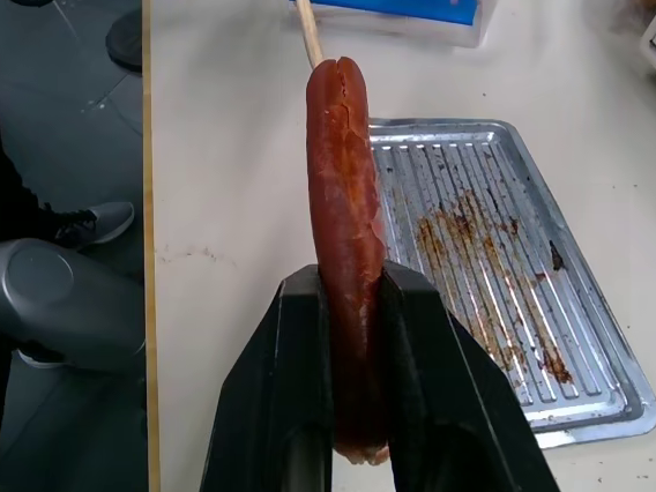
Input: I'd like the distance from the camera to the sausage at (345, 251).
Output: 8.5 cm
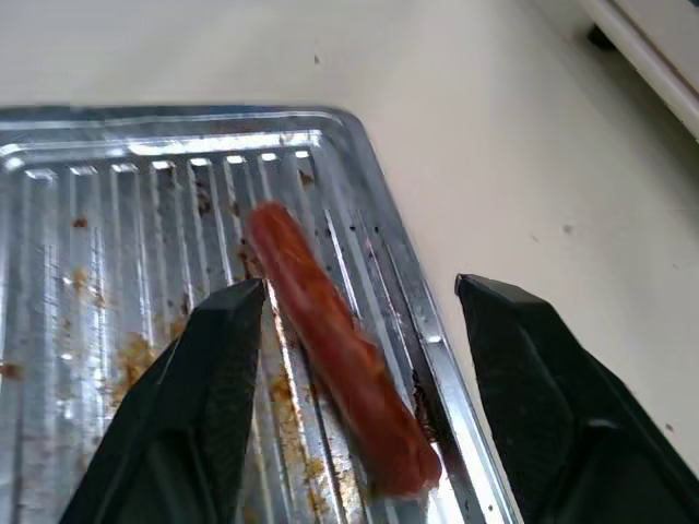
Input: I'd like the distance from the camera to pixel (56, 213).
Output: 13.1 cm
